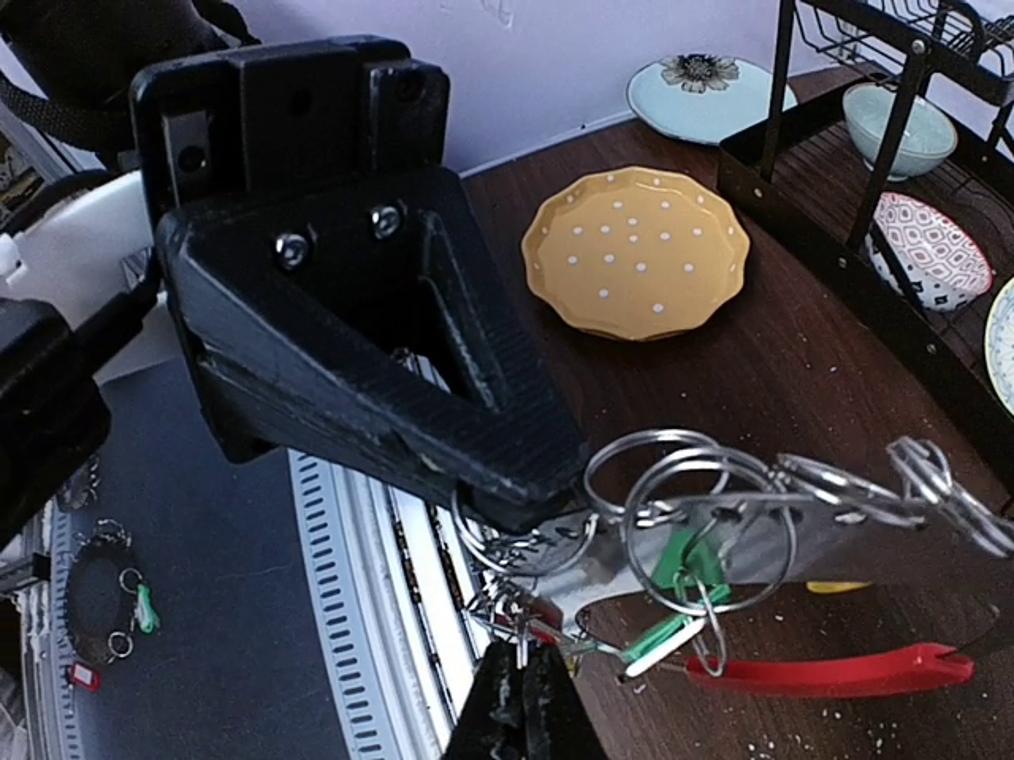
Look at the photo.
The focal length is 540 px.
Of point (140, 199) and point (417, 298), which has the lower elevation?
point (417, 298)
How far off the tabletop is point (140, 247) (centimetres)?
31.2 cm
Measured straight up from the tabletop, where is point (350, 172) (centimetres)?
30.1 cm
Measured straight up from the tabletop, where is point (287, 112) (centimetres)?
32.2 cm
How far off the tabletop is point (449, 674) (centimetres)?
0.0 cm
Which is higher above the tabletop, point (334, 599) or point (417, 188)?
point (417, 188)
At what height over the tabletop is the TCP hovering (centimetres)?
26.1 cm
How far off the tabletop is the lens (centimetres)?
36.6 cm
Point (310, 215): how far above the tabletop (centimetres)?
30.8 cm
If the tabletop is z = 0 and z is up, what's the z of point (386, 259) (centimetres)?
29.2 cm
